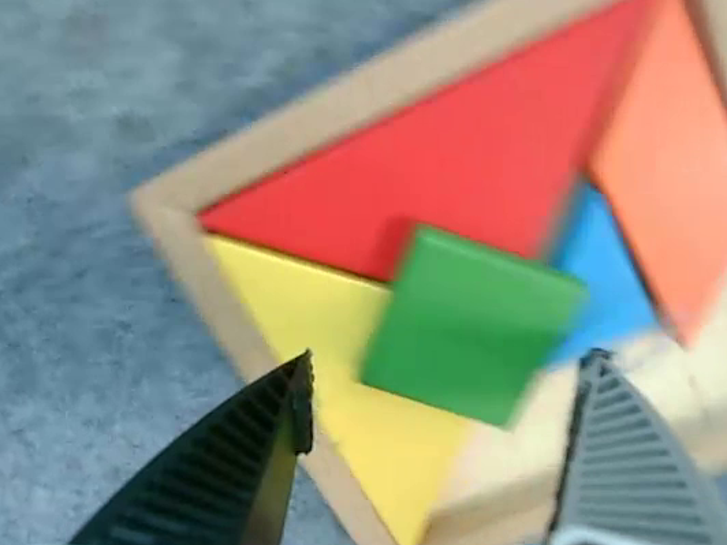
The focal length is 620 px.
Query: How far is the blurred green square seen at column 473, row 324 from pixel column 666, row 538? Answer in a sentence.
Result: They're about 5.2 centimeters apart.
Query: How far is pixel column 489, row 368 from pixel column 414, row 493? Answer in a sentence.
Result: They're about 4.2 centimeters apart.
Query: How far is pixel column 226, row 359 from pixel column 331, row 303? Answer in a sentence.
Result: They're about 3.3 centimeters apart.
